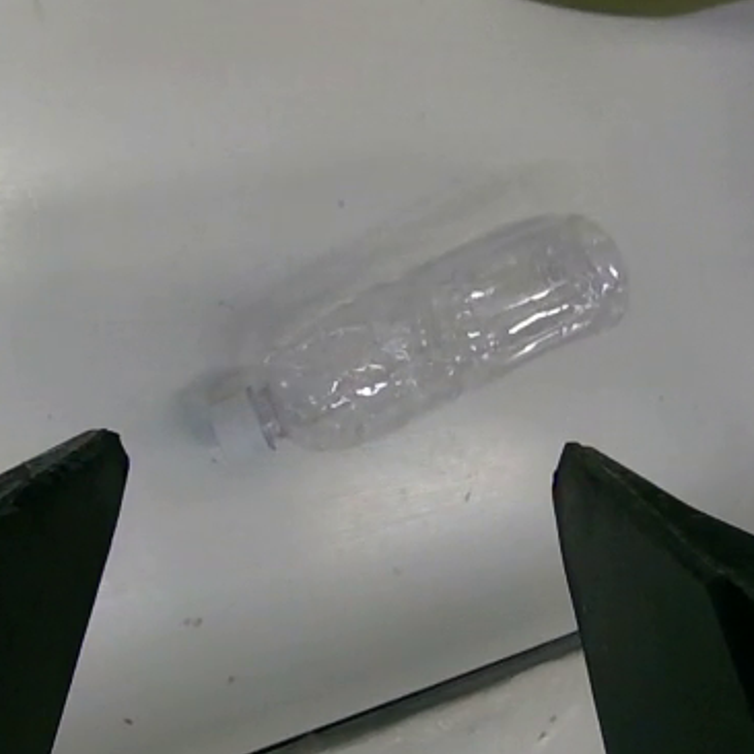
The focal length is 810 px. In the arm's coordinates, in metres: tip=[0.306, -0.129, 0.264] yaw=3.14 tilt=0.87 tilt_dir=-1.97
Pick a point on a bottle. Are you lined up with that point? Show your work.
Bottle: pixel (530, 287)
Where the gripper would land if it went straight down: (136, 349)
Gap right in the picture: about 0.211 m
Gap up in the picture: about 0.029 m
Picture right, in the arm's axes = (cos(yaw), sin(yaw)) = (cos(3.14), sin(3.14)) = (-1.000, 0.002)
Picture up, in the arm's axes = (-sin(yaw), cos(yaw)) = (-0.002, -1.000)
Move = gap right * picture right + gap up * picture up = 0.211 * (-1.000, 0.002) + 0.029 * (-0.002, -1.000) = (-0.211, -0.029) m
Goal = tip + move = (0.306, -0.129) + (-0.211, -0.029) = (0.095, -0.158) m
Length of the move = sqrt((-0.211)^2 + (-0.029)^2) = 0.213 m
Lined up (within 0.02 m)? 0.213 >= 0.02, so no
